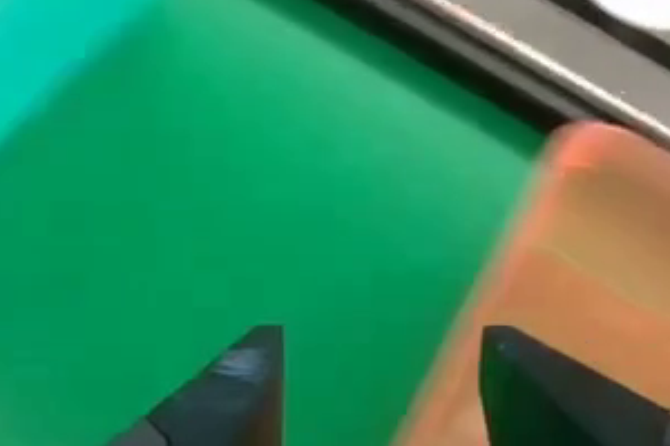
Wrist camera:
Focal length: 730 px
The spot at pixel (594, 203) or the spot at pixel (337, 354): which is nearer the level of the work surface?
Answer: spot at pixel (337, 354)
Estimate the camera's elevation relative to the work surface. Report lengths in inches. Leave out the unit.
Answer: 9.6
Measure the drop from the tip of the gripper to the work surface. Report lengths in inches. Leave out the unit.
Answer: 5.5
